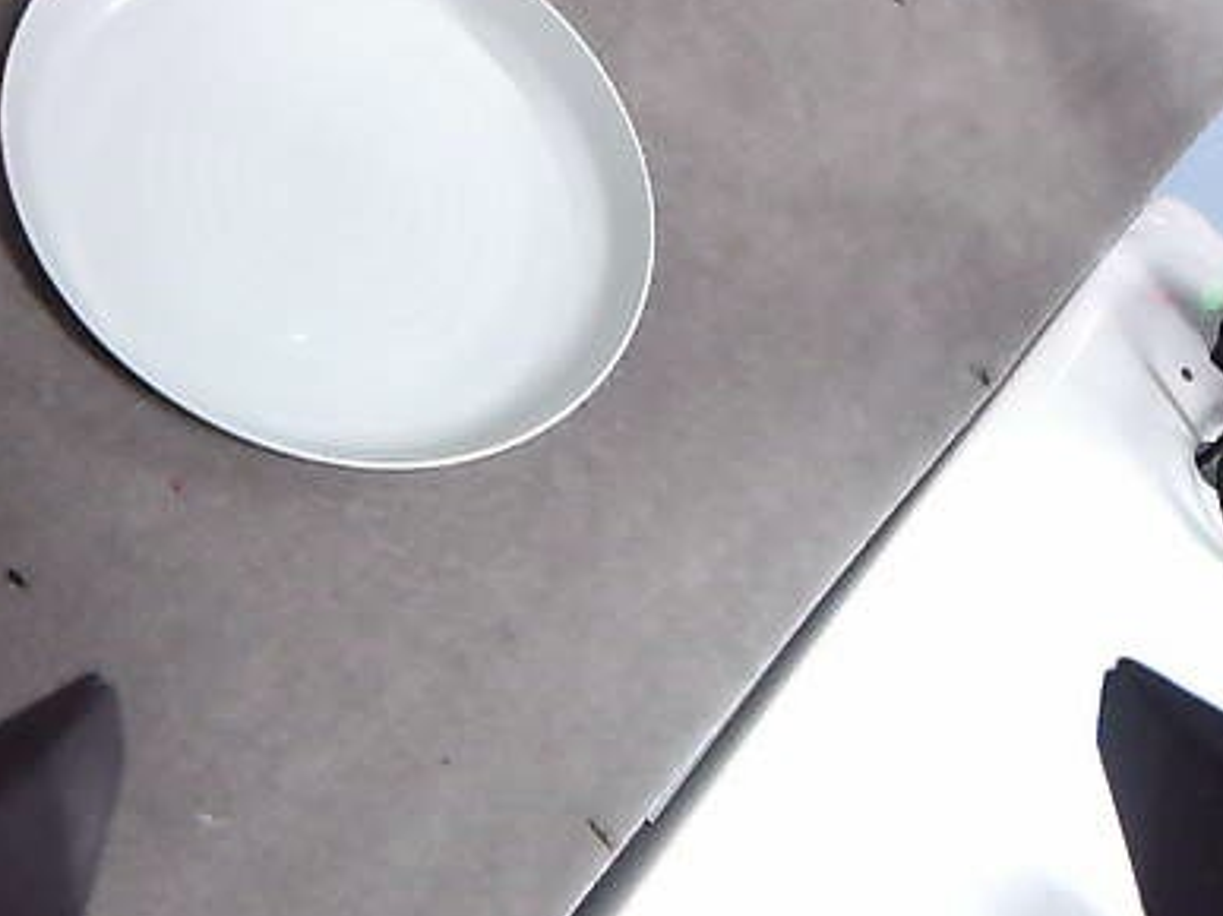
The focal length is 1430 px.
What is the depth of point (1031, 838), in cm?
44.1
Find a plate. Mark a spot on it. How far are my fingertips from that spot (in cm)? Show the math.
Where the fingertips would meet: at (626, 706), depth ≈ 12.3 cm
Plate: at (323, 168), depth ≈ 41.8 cm
Ahead = object depth - fingertip depth = 41.8 - 12.3 = 29.5 cm
Right of the fingertips ≈ -8.6 cm
Down from the fingertips ≈ -8.6 cm
Distance = √(ahead² + right² + down²) = √(29.5² + (-8.6)² + (-8.6)²) = 31.9 cm
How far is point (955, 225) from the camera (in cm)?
53.3
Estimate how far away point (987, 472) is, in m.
0.49
